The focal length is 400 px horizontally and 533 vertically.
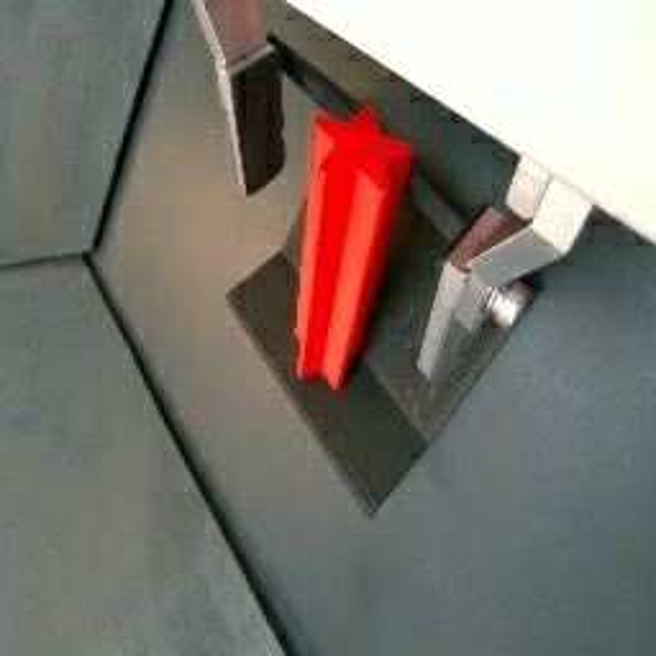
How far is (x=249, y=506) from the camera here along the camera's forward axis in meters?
0.280

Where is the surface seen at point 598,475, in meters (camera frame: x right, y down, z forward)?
(0.118, 0.047, 0.168)

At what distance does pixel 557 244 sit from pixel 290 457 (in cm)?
20.0

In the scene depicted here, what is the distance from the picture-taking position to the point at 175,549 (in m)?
0.278

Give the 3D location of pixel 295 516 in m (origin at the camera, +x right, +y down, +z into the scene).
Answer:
(-0.016, 0.091, 0.258)

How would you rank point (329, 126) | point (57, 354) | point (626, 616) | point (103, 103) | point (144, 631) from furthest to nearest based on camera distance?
1. point (57, 354)
2. point (103, 103)
3. point (144, 631)
4. point (626, 616)
5. point (329, 126)

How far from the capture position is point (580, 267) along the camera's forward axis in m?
0.167

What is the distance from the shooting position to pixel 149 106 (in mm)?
313

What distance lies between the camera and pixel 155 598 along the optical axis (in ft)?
0.877

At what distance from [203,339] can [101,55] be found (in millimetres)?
179

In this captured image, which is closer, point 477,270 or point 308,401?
point 477,270

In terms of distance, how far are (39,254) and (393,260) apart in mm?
335

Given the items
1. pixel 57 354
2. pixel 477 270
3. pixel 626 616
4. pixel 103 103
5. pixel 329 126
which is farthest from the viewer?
pixel 57 354

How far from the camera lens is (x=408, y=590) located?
0.716ft

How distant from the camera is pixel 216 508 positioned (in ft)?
0.979

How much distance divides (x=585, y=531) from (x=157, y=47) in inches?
14.00

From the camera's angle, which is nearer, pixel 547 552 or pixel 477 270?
pixel 477 270

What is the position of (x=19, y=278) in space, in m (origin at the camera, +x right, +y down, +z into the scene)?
(-0.277, -0.034, 0.364)

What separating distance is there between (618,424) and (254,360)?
198 millimetres

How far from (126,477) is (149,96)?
8.73 inches

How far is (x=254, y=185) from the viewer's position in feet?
0.533

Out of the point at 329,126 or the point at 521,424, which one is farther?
the point at 521,424

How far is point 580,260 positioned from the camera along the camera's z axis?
167mm
